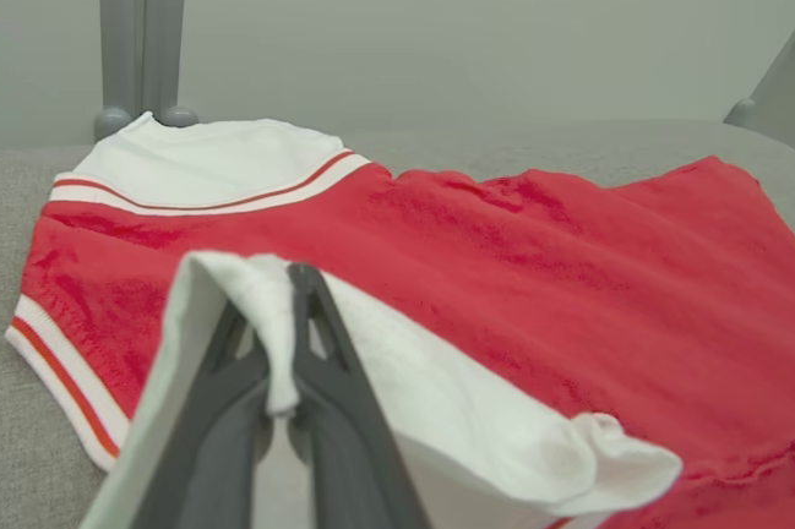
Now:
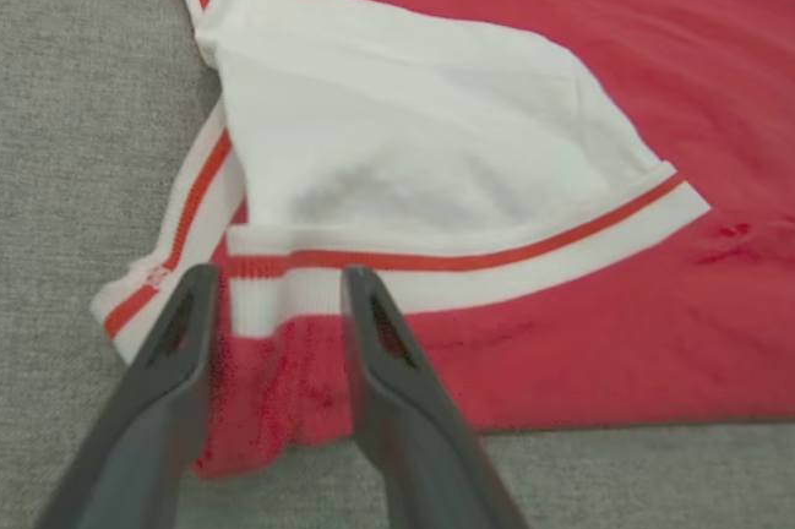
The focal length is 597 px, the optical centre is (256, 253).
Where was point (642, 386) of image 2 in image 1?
out of view
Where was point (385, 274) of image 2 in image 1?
out of view
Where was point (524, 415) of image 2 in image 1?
out of view
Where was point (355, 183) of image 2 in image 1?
out of view
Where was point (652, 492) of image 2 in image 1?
out of view
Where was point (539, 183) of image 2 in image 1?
out of view
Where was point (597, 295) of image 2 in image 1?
out of view
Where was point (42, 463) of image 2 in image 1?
out of view
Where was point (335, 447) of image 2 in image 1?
out of view
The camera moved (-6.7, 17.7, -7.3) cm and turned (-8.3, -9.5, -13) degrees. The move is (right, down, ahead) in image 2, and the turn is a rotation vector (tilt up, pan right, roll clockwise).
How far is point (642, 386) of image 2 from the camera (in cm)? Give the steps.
Match in image 1: out of view, so can't triangulate
Depth ≈ 15.1 cm
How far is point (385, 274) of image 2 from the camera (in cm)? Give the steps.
Match in image 1: out of view, so can't triangulate
Depth ≈ 13.5 cm
